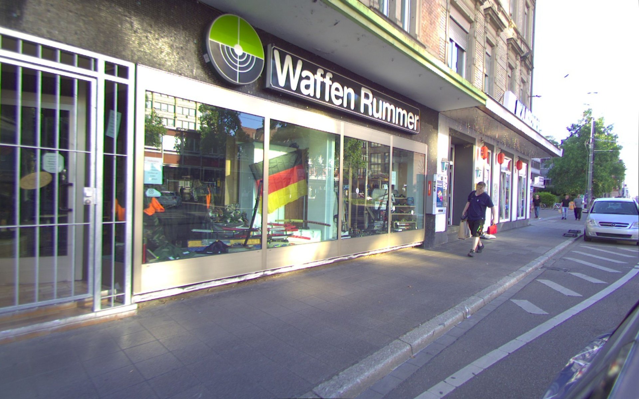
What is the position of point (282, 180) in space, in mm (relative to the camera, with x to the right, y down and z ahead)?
(-628, -286, 6296)

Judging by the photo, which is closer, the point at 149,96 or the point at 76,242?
the point at 76,242

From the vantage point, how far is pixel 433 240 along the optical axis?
9.01 m

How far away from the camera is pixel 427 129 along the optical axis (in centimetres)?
863

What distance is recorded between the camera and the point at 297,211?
6643mm

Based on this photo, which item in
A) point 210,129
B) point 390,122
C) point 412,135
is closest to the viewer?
point 390,122

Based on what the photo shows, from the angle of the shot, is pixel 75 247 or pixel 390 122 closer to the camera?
pixel 75 247

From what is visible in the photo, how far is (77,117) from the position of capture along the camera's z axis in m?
3.30

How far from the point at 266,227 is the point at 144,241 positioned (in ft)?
6.06

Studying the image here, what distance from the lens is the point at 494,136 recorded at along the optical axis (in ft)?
42.4

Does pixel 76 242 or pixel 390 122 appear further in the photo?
pixel 390 122

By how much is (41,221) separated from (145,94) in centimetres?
162

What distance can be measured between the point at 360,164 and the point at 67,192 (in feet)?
26.8

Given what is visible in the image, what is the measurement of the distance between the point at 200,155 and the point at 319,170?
400cm

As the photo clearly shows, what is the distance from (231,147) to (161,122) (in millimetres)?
5960

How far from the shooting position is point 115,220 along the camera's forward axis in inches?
139

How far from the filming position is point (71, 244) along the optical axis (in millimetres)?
3944

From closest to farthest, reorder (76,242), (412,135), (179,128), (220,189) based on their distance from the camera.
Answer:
(76,242), (220,189), (412,135), (179,128)

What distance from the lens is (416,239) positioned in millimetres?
8378

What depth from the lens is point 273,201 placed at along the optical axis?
20.2 feet

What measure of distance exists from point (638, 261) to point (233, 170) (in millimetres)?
9691

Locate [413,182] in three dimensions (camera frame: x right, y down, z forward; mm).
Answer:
(2692, -351, 9094)

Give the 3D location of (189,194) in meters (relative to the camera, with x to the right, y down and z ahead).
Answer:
(-2.23, -0.02, 5.87)
